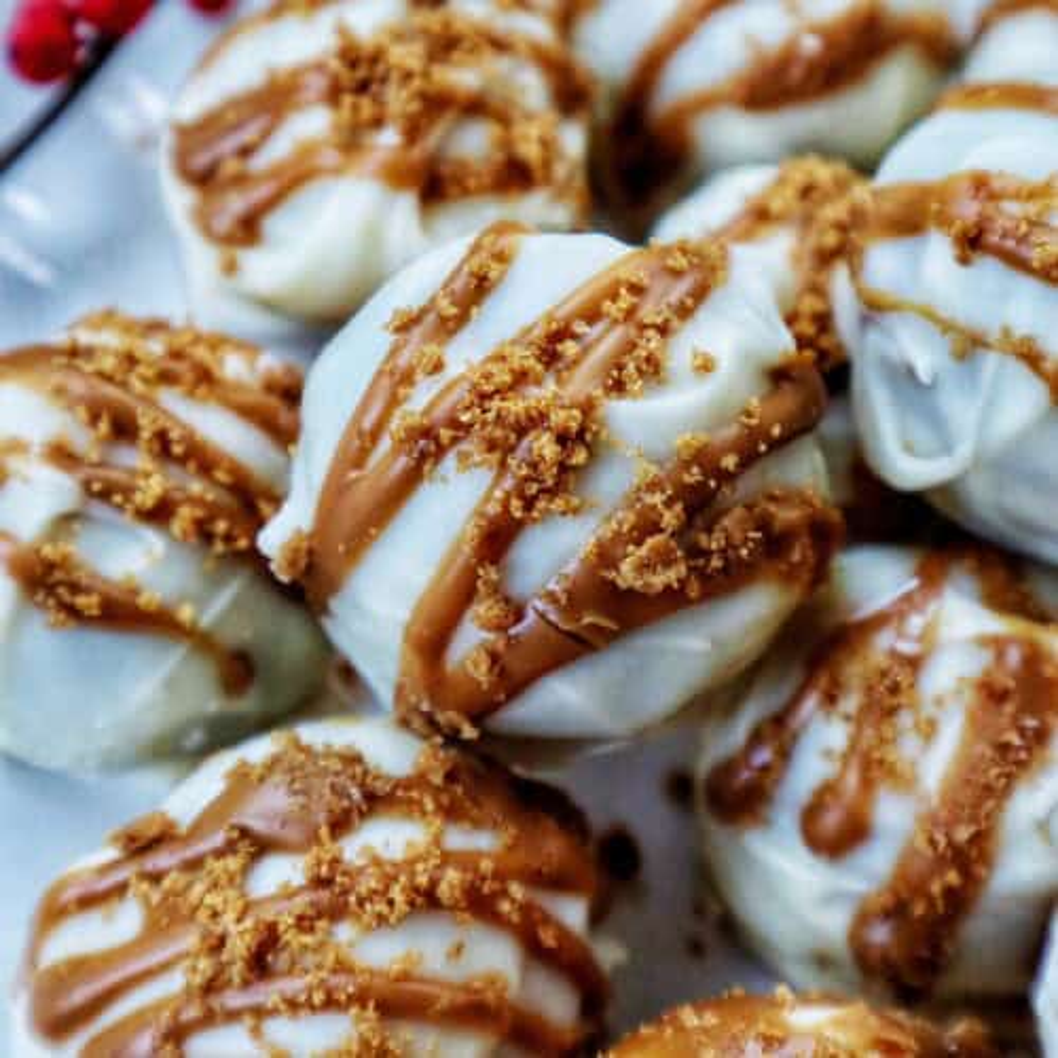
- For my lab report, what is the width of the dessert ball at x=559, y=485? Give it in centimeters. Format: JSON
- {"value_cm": 3.8}
